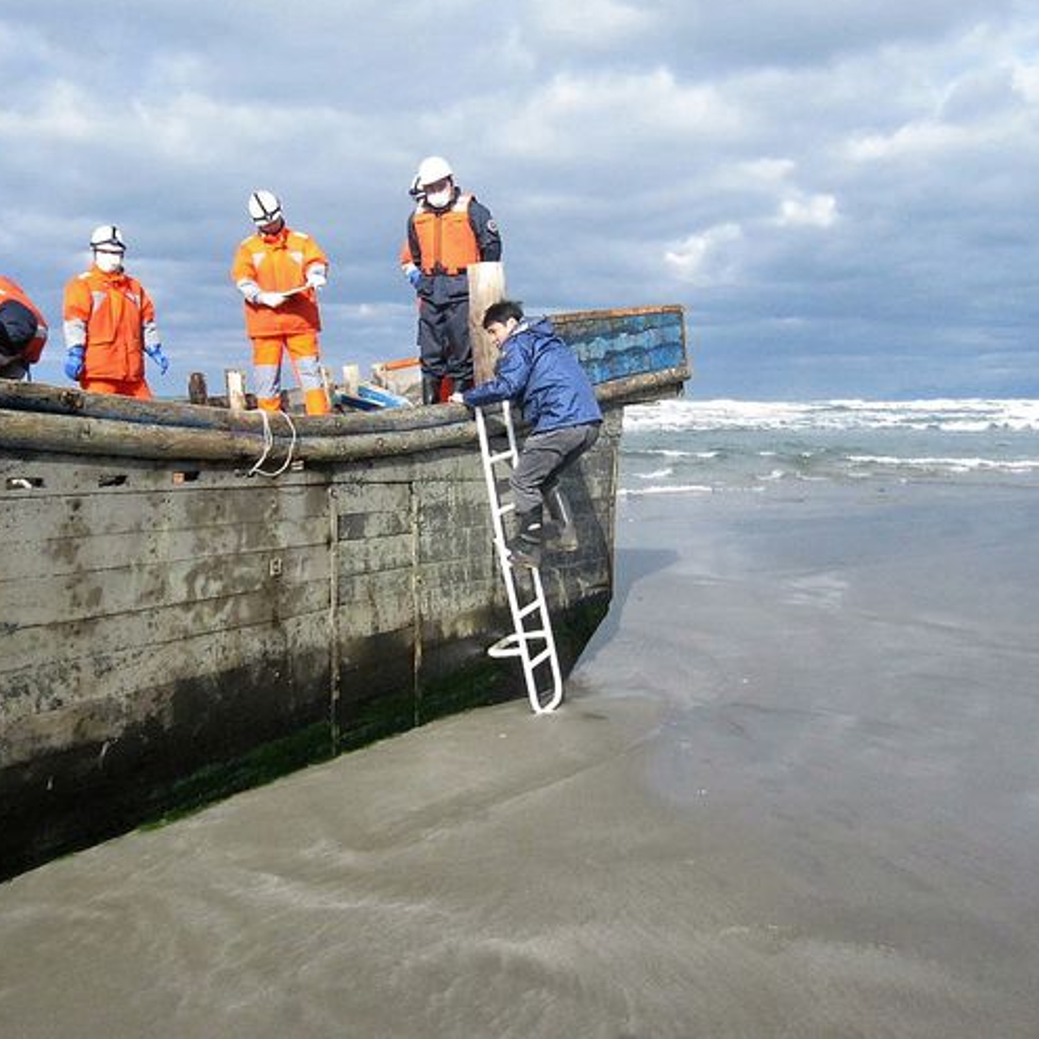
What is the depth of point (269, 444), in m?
5.148
